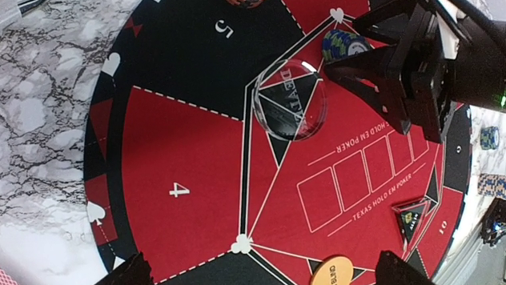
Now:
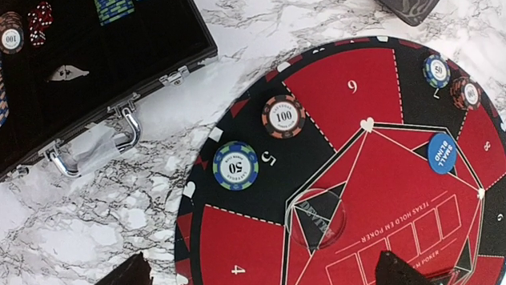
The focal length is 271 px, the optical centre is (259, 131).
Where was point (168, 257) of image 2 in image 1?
[75, 175]
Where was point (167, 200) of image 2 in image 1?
[78, 82]
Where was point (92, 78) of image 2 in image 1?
out of view
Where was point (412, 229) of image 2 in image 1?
[387, 144]
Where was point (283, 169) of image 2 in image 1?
[242, 44]
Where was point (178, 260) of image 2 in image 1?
[90, 178]
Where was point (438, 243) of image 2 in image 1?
[410, 165]
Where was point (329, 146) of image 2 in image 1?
[297, 27]
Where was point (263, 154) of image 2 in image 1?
[218, 22]
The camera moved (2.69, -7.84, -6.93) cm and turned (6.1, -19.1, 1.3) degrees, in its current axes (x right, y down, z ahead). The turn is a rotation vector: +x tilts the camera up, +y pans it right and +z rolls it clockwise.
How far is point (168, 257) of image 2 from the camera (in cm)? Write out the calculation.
Match in image 1: (75, 175)
Lens distortion: too large to triangulate
Depth ≈ 23.9 cm
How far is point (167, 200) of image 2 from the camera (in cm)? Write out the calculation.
Match in image 1: (78, 82)
Lens distortion: too large to triangulate
Depth ≈ 24.6 cm
